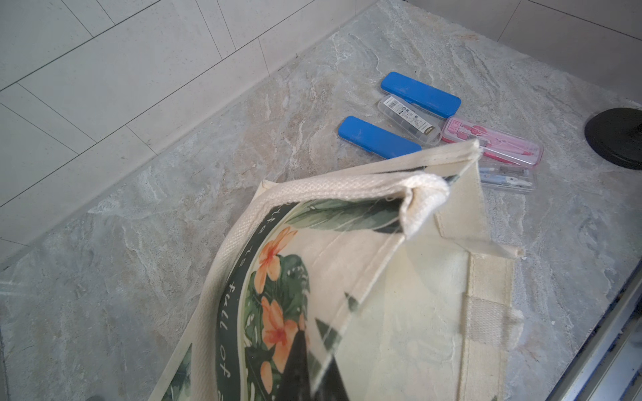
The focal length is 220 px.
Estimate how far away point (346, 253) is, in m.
0.084
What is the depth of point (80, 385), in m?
0.330
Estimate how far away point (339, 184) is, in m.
0.108
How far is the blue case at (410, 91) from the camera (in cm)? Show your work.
Actual size ≈ 16.1 cm
Edges: (382, 80), (457, 110)
Apparent size = √((457 - 382)² + (110 - 80)²) = 81 px
Depth = focal length · actual size / apparent size = 220 · 16.1 / 81 = 43.7 cm
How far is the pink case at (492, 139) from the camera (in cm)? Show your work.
Actual size ≈ 5.1 cm
Edges: (487, 156), (496, 130)
Apparent size = √((496 - 487)² + (156 - 130)²) = 28 px
Depth = focal length · actual size / apparent size = 220 · 5.1 / 28 = 40.1 cm
